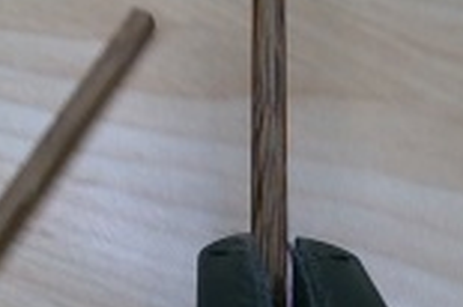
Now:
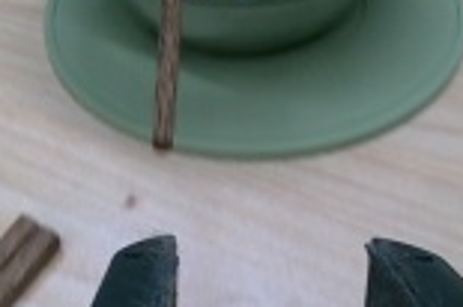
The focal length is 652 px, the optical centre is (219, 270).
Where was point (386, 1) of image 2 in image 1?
out of view
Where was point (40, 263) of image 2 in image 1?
out of view
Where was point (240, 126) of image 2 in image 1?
out of view
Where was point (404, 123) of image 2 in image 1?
out of view
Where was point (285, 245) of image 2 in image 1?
out of view
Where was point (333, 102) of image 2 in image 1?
out of view
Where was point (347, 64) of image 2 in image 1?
out of view
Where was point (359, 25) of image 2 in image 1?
out of view
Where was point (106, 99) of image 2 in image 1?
out of view
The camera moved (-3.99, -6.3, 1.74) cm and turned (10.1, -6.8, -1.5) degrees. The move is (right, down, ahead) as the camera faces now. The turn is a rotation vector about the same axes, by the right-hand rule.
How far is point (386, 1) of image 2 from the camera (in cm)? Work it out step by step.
Same point in image 1: out of view, so can't triangulate
Depth by eye ~ 24.6 cm
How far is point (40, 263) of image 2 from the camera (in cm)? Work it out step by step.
Same point in image 1: out of view, so can't triangulate
Depth by eye ~ 18.8 cm
